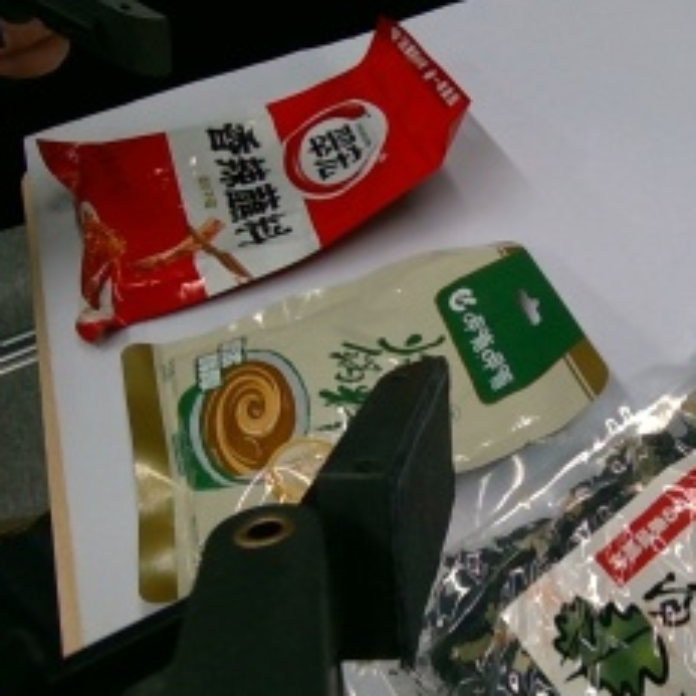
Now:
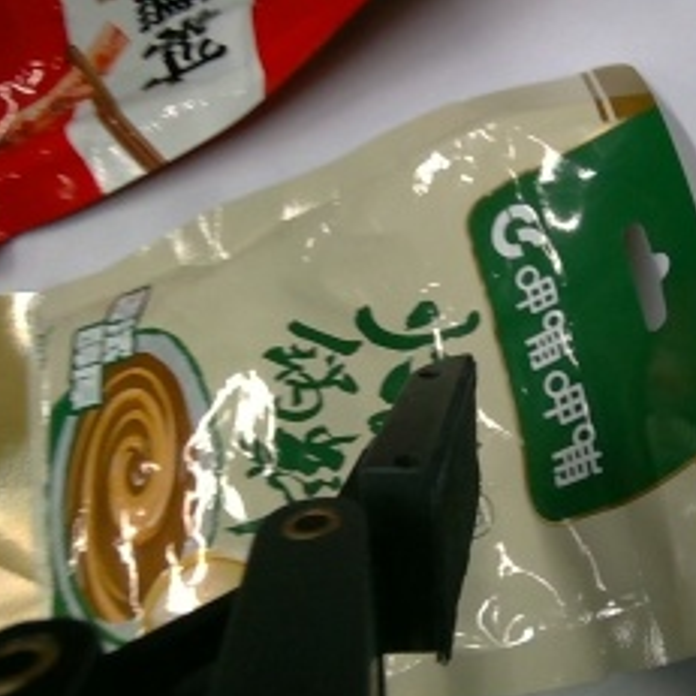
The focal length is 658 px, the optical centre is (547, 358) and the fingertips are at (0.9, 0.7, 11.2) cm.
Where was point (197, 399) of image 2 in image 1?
[292, 375]
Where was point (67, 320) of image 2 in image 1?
[187, 354]
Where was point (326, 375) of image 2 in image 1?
[365, 364]
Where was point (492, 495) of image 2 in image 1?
[459, 404]
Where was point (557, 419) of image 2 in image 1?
[490, 367]
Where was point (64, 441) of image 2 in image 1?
[197, 404]
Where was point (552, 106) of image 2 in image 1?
[476, 253]
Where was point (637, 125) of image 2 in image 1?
[519, 257]
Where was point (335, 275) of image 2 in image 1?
[364, 325]
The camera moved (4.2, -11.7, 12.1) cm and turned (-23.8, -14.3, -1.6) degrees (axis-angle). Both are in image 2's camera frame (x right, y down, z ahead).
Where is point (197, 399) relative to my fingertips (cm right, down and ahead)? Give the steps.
Same point in image 1: (292, 375)
Lens distortion: small
Corrected for the turn = (292, 375) rotated by (23.8, 14.3, 1.6) degrees = (461, 90)
Shift in y = 90 - 399 = -309 px
Pixels from centre = 90 - 358 = -268 px
Depth = (focal length × move down - pixels from centre × move ahead) / shift = (658 × (-11.7) - (-268) × 12.1) / (-309) = (-7698.6 - (-3242.8)) / (-309) = -4455.8 / (-309) = 14.4 cm
Right of the camera = (x - centre x) × depth / focal length = (197 - 547) × 14.4 / 658 = -7.7 cm
Down from the camera = (y - centre y) × depth / focal length = (399 - 358) × 14.4 / 658 = 0.9 cm
From the fingertips = (right, down, depth) - fingertips = (-7.7, 0.9, 14.4) - (0.9, 0.7, 11.2) = (-8.6, 0.2, 3.2) cm
Would the fingertips close on that exact spot? no
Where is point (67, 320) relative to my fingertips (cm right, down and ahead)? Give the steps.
Same point in image 1: (187, 354)
Lens distortion: small
Corrected for the turn = (187, 354) rotated by (23.8, 14.3, 1.6) degrees = (362, 69)
Shift in x = 362 - 67 = 295 px
Pixels from centre = 362 - 547 = -185 px
Depth = (focal length × move right - pixels from centre × move ahead) / shift = (658 × 4.2 - (-185) × 12.1) / 295 = (2763.6 - (-2238.5)) / 295 = 5002.1 / 295 = 17.0 cm
Right of the camera ≈ -12.6 cm
Down from the camera ≈ -1.0 cm
From the fingertips = (right, down, depth) - fingertips = (-12.6, -1.0, 17.0) - (0.9, 0.7, 11.2) = (-13.5, -1.7, 5.8) cm
Would the fingertips close on that exact spot? no
